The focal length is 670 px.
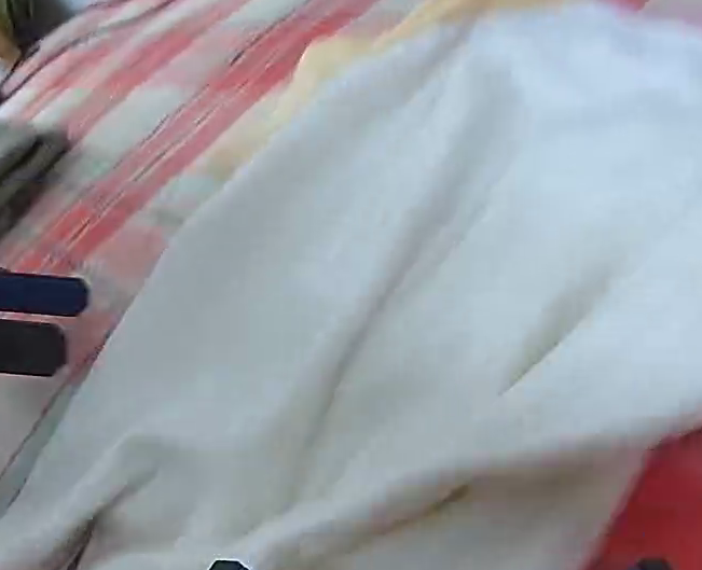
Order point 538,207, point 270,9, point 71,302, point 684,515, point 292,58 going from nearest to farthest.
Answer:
point 684,515 < point 538,207 < point 71,302 < point 292,58 < point 270,9

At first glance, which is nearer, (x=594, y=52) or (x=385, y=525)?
(x=385, y=525)

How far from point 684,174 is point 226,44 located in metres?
0.43

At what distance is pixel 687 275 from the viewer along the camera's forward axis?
0.18 m

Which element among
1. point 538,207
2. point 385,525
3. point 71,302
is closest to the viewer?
point 385,525

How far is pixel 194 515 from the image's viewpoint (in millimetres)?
193

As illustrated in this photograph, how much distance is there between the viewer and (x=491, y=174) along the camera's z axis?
24.7 cm

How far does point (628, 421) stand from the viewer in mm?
156

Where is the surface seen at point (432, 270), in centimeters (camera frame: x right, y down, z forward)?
(2.8, -0.5, 22.6)

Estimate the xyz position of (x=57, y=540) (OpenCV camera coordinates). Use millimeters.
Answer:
(-105, 84, 205)

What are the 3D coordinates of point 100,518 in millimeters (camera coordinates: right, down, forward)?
(-88, 76, 207)

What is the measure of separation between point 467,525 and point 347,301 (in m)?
0.10

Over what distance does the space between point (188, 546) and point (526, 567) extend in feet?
0.33

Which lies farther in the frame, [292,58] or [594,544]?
[292,58]

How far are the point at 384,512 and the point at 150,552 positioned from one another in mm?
80

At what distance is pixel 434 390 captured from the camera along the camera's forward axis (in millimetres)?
192

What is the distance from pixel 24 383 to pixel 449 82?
0.25 metres

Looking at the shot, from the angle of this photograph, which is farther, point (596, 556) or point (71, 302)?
point (71, 302)

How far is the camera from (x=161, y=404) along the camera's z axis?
22.9 centimetres

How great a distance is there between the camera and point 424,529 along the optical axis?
0.16m

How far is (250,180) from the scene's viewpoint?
0.28 metres

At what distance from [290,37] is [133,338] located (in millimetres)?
313

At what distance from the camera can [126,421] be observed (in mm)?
230
